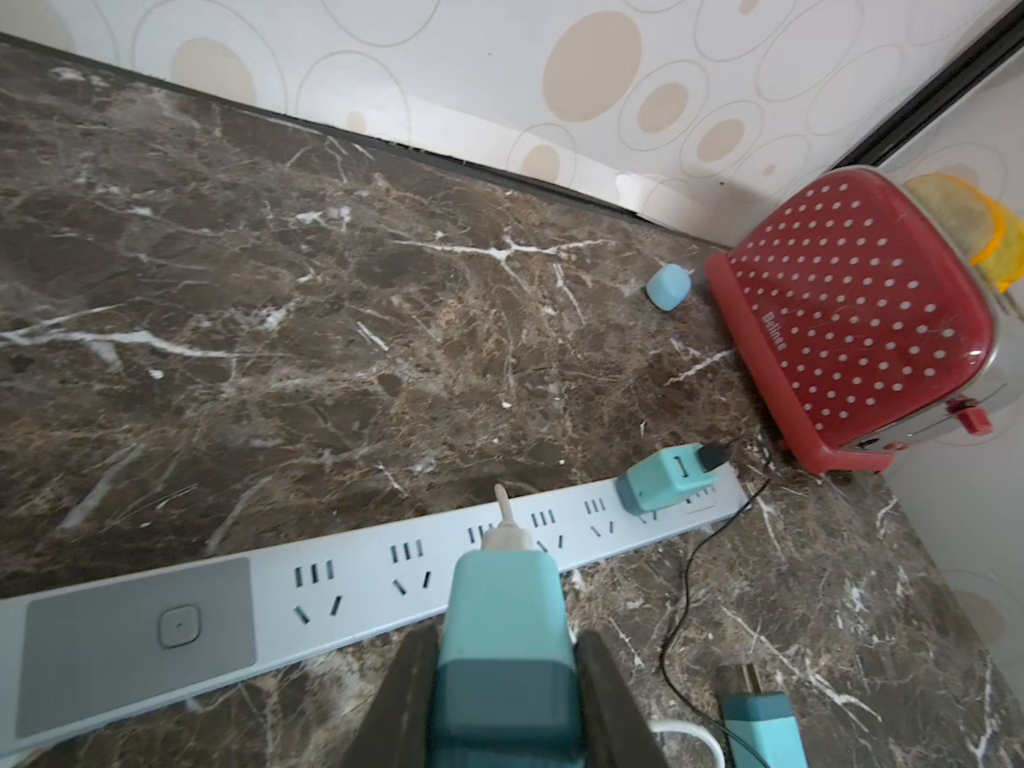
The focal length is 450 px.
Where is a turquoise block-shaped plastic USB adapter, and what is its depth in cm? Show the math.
Location: (673, 472)
Edge pixels: (622, 500), (727, 447)
Apparent size = sqrt((727 - 622)^2 + (500 - 447)^2) = 118 px
Physical size ≈ 6.9 cm
Distance from the camera = focal length * physical size / apparent size = 450 * 6.9 / 118 = 26.3 cm
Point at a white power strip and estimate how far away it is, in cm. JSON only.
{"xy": [334, 589], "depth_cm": 19.4}
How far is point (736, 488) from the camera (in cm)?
36.2
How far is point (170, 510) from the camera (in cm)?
20.5
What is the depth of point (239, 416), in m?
0.24
